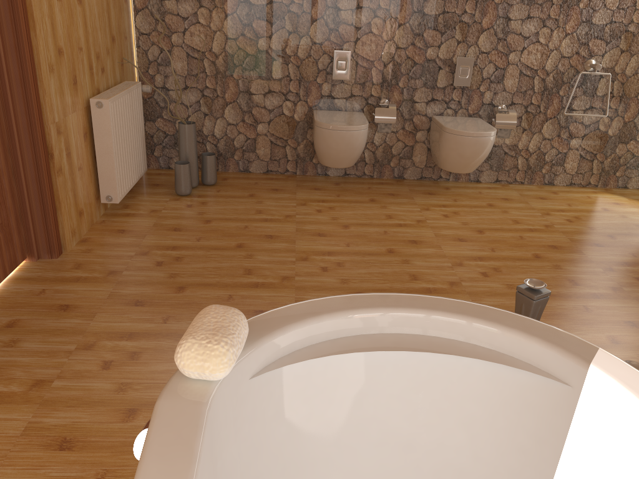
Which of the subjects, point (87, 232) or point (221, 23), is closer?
point (87, 232)

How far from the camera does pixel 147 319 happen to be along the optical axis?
2.32m

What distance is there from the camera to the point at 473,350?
3.66 ft

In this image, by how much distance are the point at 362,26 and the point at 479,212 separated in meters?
1.52

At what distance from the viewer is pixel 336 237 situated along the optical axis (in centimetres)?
321

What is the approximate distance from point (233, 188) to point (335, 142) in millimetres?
808

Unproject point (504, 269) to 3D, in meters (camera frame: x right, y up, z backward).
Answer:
(0.99, -0.16, -2.95)

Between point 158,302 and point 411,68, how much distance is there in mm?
2538

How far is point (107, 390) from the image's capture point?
6.22ft

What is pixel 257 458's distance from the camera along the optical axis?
3.49 feet

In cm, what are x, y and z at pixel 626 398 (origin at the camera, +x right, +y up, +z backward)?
(52, -27, -93)

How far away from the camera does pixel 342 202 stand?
3767 millimetres

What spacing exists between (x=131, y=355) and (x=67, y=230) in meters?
1.05

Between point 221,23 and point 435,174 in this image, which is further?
point 435,174

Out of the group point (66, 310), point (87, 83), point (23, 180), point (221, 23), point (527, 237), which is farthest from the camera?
point (221, 23)

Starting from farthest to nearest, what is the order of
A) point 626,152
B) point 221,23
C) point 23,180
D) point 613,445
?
point 626,152
point 221,23
point 23,180
point 613,445

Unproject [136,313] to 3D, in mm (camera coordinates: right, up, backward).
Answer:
(-779, -314, -2353)

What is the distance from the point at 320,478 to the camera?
119cm

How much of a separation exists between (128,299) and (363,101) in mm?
2353

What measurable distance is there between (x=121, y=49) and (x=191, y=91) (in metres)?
0.55

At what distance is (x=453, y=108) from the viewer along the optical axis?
4.09 metres

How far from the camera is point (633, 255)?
126 inches

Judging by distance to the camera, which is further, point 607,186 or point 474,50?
point 607,186
